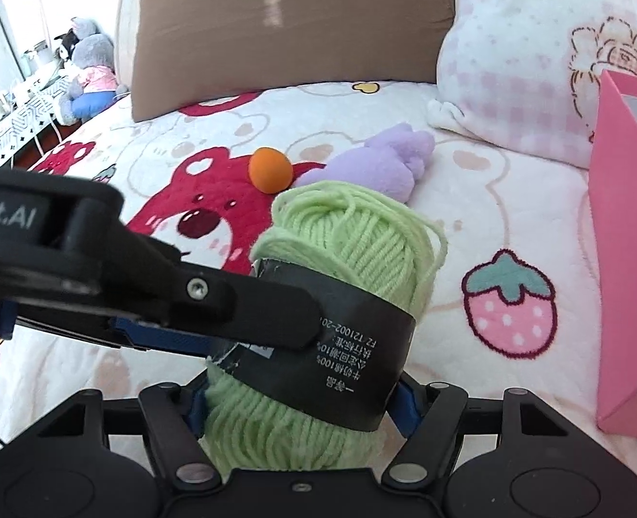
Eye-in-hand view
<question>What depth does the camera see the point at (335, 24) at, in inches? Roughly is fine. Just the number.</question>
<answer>15</answer>
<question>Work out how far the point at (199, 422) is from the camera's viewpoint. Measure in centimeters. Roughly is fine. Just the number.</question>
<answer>9</answer>
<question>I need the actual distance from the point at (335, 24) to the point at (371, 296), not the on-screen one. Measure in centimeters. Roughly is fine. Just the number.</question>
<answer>41</answer>
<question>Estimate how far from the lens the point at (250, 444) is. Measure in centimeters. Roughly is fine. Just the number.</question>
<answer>9</answer>
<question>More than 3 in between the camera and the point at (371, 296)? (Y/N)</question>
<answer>Y</answer>
